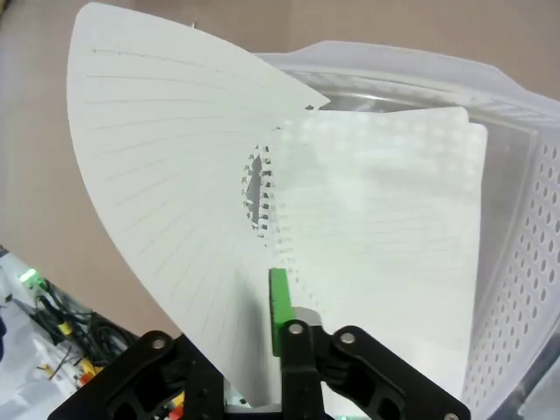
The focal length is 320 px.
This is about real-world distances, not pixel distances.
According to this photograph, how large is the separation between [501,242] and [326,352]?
16.0 cm

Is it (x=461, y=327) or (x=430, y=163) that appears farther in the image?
(x=461, y=327)

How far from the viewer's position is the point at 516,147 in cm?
15.8

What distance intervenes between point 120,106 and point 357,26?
158 mm

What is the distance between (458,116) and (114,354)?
877 millimetres

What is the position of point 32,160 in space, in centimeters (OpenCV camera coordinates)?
(-34.5, -7.9, 34.0)

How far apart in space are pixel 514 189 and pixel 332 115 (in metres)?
0.131

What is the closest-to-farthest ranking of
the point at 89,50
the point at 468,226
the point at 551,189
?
the point at 89,50 < the point at 551,189 < the point at 468,226

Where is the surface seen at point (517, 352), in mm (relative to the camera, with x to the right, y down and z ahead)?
(139, 79, 137)

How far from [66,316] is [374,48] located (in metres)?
0.900

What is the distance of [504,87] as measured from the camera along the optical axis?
0.323 feet

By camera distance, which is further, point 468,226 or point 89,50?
point 468,226

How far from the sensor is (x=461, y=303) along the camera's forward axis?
0.203 metres

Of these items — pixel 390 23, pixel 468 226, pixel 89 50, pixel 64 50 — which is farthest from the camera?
pixel 64 50

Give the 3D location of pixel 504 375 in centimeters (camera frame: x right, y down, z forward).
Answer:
(13.9, 9.8, 14.4)

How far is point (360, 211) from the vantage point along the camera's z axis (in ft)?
0.691

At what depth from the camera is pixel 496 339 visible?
17.1cm

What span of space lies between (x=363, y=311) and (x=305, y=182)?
0.358 feet

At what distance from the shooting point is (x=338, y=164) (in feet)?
0.670

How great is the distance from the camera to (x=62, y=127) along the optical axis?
0.293 meters

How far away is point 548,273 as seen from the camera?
0.412 feet

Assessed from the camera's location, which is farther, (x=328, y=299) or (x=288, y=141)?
(x=328, y=299)

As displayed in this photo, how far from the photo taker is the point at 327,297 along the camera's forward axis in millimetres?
242
